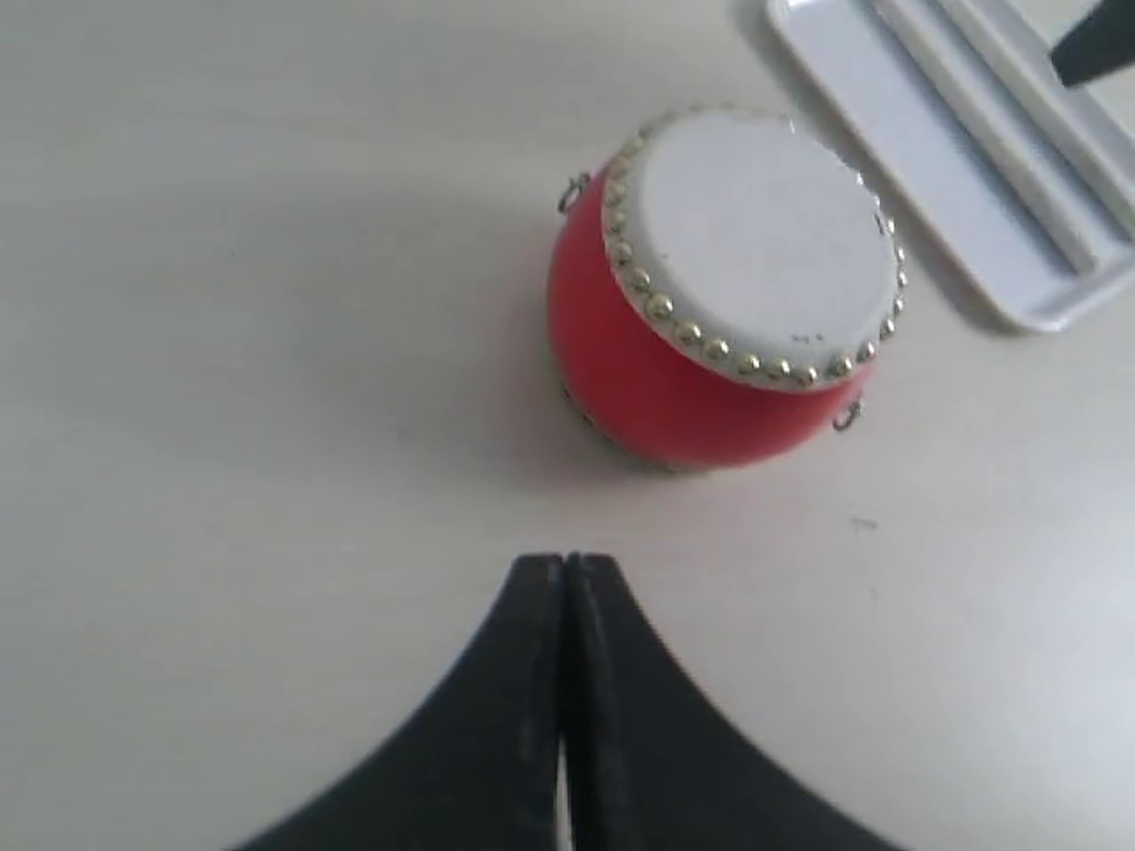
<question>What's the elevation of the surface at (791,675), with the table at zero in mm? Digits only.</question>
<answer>0</answer>
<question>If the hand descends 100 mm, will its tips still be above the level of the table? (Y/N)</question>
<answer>Y</answer>
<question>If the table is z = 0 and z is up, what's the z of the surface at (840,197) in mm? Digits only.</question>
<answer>107</answer>
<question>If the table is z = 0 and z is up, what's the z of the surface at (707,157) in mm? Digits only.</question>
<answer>106</answer>
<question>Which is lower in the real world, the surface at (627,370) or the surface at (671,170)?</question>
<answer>surface at (627,370)</answer>
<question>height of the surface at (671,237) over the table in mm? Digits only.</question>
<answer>107</answer>
